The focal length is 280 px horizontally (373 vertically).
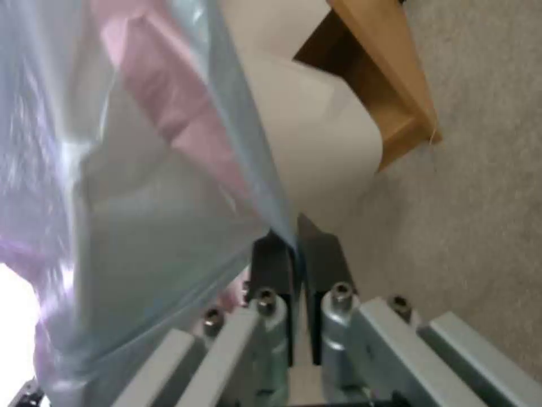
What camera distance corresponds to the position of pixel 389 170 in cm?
55.6

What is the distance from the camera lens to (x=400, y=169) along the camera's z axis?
537mm

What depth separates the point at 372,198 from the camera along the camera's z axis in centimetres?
56.9

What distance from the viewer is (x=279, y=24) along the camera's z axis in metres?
0.371

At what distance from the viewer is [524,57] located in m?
0.421

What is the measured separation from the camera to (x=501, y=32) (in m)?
0.456

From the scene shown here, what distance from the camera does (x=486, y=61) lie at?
463 millimetres
